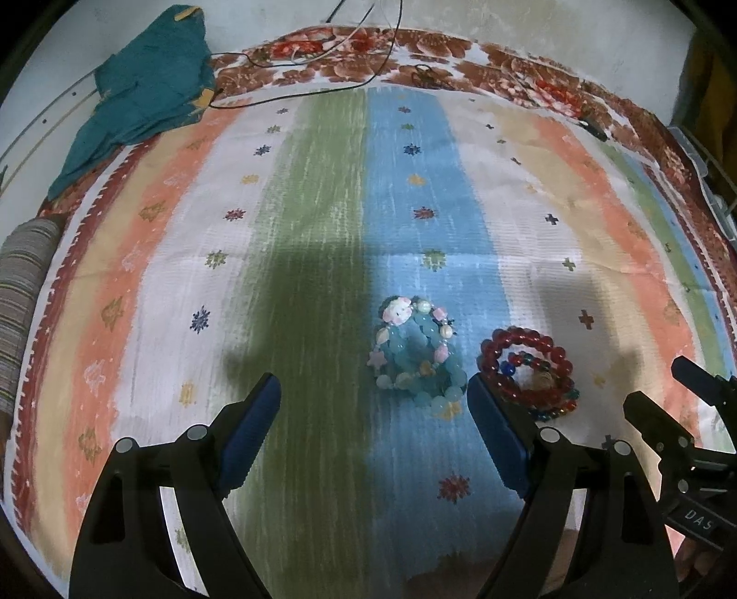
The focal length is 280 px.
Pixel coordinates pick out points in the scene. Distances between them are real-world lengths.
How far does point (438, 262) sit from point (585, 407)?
7.03 inches

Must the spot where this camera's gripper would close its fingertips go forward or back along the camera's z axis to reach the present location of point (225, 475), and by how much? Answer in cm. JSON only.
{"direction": "back", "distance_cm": 6.9}

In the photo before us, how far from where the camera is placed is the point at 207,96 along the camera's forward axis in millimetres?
413

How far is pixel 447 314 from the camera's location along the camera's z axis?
0.670ft

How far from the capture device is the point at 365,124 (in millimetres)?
339

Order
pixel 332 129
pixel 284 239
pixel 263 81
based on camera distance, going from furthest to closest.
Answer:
1. pixel 263 81
2. pixel 332 129
3. pixel 284 239

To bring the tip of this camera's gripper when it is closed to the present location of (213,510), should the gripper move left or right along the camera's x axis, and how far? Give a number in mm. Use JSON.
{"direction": "left", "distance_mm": 36}

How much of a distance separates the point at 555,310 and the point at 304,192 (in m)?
0.265

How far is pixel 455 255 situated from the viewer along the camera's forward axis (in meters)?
0.236

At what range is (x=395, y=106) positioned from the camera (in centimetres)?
37.1

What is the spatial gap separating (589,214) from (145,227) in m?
0.554

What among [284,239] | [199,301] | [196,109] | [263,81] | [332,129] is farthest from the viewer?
[263,81]

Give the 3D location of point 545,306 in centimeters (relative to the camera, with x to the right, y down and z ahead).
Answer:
(14.9, 0.2, 21.4)

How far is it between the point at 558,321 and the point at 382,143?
0.939 feet

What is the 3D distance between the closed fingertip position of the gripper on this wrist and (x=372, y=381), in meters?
0.059

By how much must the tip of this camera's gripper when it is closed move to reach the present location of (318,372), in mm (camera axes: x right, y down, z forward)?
(-37, 12, 56)

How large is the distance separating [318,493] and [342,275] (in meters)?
0.162

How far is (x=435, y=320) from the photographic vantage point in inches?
8.13

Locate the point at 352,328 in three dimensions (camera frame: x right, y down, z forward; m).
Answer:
(-0.015, 0.018, 0.205)

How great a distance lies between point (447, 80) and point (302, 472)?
27.01 inches

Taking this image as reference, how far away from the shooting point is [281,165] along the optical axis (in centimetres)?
29.1

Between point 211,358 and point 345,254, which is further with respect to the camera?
point 345,254

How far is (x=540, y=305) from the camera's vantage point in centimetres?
21.4

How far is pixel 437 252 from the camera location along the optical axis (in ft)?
0.780

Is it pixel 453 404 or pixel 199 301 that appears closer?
pixel 453 404

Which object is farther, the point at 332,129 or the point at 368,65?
the point at 368,65

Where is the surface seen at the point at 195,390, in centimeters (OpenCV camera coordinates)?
(-13.0, 6.3, 17.1)
